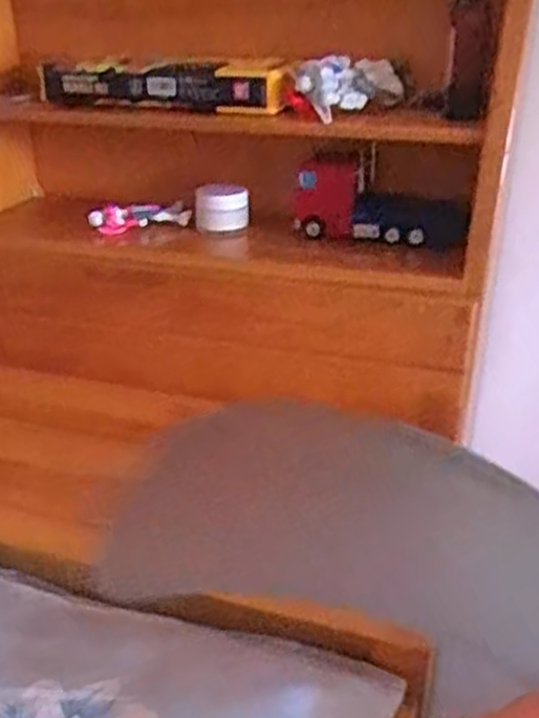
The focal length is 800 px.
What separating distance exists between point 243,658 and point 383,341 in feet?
1.120

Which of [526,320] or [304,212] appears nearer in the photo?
[304,212]

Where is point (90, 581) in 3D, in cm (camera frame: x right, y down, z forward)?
(-20.9, 26.0, 90.6)

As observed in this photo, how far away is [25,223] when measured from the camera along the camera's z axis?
2.850 ft

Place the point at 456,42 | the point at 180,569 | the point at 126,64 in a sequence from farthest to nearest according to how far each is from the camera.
the point at 180,569 → the point at 126,64 → the point at 456,42

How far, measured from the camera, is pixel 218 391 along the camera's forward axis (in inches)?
31.36

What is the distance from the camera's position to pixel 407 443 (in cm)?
76.4

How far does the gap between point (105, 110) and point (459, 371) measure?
419mm

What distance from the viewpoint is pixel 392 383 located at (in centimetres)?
74.5

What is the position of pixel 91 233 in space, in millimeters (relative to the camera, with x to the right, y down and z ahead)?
(-182, -128, 823)

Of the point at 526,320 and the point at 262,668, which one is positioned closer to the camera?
the point at 262,668

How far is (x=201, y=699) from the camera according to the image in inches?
27.95

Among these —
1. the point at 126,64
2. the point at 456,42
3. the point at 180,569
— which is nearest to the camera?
the point at 456,42

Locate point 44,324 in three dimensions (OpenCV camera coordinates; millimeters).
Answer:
(-228, -35, 803)

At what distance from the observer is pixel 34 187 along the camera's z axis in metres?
0.979

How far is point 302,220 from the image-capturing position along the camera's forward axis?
0.772m

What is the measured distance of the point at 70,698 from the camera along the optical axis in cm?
71.4

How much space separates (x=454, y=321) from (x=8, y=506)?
0.555 m

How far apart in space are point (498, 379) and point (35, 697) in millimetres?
576

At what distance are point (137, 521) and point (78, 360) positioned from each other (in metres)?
0.197

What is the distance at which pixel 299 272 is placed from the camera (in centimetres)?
71.8

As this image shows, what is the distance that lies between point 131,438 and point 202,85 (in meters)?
0.352

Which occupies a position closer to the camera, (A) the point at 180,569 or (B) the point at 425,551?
(B) the point at 425,551
